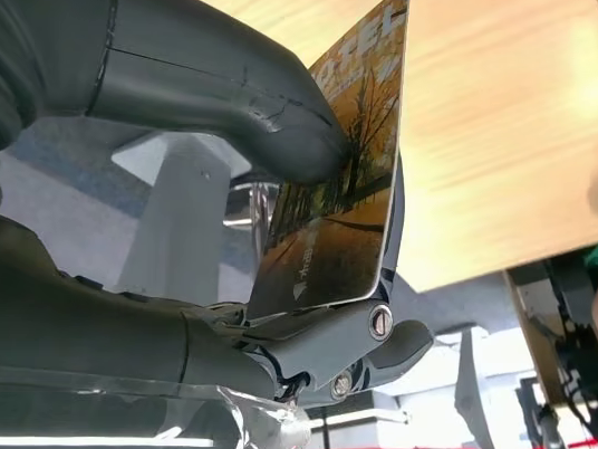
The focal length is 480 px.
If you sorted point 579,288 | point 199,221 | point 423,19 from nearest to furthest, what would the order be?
point 423,19
point 579,288
point 199,221

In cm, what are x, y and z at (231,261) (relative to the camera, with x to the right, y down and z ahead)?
(-30.1, 17.0, 220.9)

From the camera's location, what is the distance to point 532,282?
8.347 ft

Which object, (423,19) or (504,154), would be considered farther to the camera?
(504,154)

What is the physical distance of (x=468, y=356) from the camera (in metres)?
3.27

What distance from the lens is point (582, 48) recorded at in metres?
0.27

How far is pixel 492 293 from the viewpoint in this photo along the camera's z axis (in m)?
2.84

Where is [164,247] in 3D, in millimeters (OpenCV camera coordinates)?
(-341, 58, 1254)

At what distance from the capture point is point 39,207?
1744 millimetres

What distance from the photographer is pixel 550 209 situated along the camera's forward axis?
1.427 ft

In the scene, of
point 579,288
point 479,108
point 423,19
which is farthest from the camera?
point 579,288

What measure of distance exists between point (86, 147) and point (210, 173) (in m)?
0.39

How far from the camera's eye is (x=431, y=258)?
50.2 centimetres

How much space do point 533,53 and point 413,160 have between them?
0.11 metres

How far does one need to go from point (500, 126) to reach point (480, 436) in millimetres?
3099

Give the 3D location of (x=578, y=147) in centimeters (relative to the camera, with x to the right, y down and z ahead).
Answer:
(21.4, -5.8, 35.3)

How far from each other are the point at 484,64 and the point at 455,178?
117 millimetres

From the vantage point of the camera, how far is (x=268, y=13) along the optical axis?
9.31 inches

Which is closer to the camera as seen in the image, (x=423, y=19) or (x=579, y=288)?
(x=423, y=19)

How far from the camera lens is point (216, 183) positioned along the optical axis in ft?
4.90

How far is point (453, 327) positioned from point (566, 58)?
3303 millimetres

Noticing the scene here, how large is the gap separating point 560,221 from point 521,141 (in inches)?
6.34
